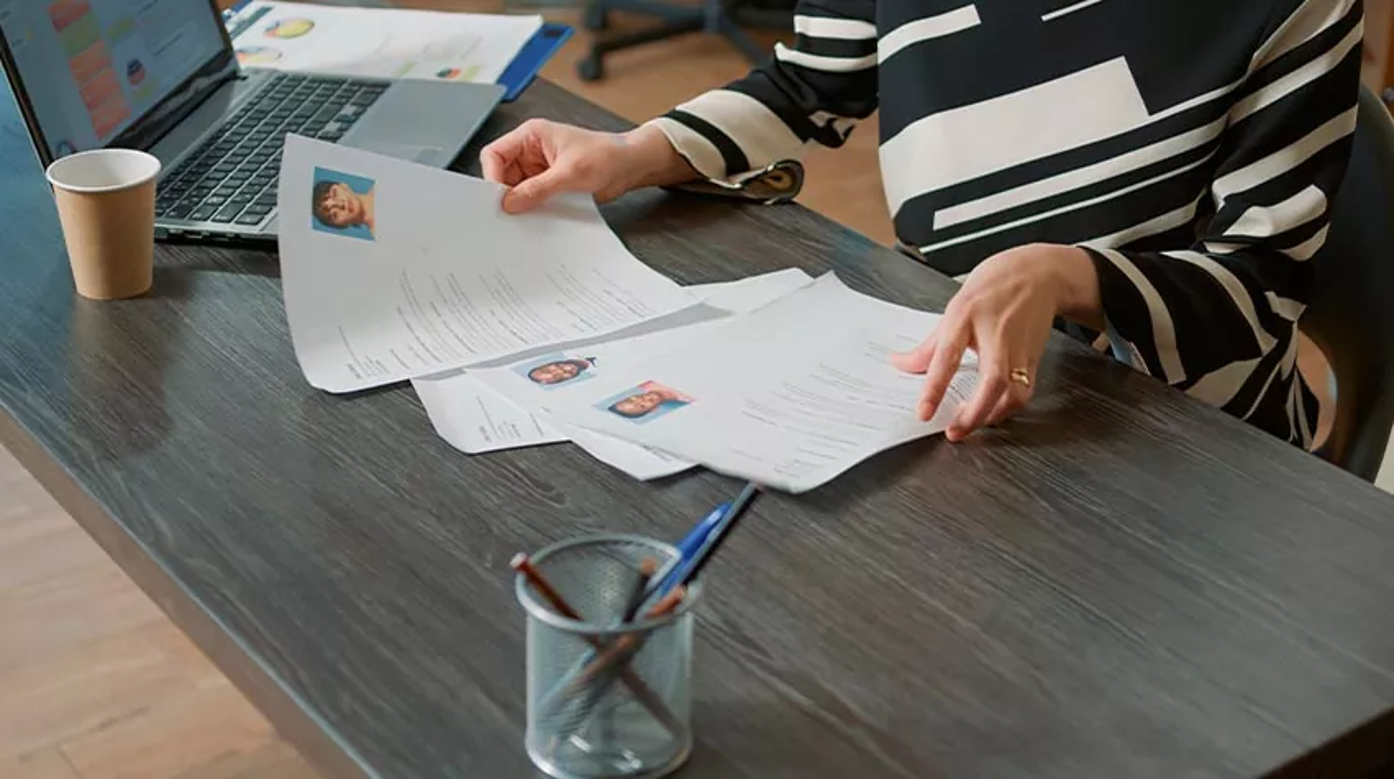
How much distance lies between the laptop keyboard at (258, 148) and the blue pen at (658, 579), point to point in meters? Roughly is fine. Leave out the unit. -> 0.8
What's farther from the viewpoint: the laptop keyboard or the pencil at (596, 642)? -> laptop keyboard
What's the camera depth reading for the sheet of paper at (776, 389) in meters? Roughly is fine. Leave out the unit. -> 1.7
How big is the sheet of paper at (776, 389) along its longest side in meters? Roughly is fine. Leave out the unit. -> 0.3
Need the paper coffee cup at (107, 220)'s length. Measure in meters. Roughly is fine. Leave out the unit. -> 0.1
